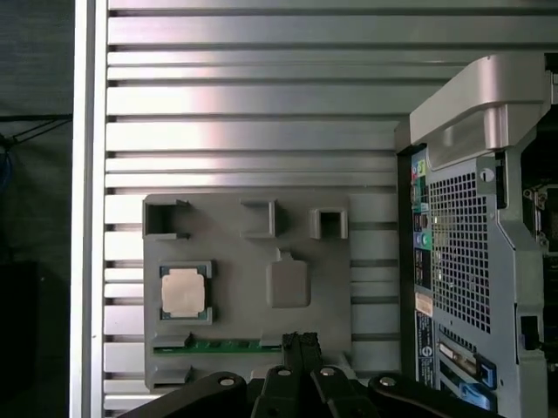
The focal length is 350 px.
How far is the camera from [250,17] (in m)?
0.38

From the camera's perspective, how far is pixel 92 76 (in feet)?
1.25

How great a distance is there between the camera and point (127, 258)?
373mm

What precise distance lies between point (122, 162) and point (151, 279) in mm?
131

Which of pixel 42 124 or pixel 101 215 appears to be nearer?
pixel 101 215

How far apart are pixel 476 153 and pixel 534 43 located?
0.26 meters

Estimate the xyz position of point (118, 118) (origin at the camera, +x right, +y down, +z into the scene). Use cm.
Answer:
(-17.7, -10.4, 38.2)

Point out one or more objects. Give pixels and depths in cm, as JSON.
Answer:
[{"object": "cpu", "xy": [184, 292], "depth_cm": 34.9}, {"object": "case", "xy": [471, 262], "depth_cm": 25.0}, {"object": "green strip", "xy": [219, 346], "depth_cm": 34.6}, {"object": "holder", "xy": [236, 252], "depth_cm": 36.6}]

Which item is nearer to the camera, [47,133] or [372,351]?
[372,351]

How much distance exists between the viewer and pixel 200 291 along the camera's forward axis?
1.148ft

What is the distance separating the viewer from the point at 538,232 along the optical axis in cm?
34.8

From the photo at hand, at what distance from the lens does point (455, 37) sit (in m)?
0.38

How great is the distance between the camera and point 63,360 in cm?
117.7

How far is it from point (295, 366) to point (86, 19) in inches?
17.12

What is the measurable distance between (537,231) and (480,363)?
0.620 feet

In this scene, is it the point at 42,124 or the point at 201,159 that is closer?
the point at 201,159

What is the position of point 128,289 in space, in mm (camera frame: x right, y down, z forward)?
(-160, 83, 372)

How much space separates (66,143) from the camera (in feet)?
4.04
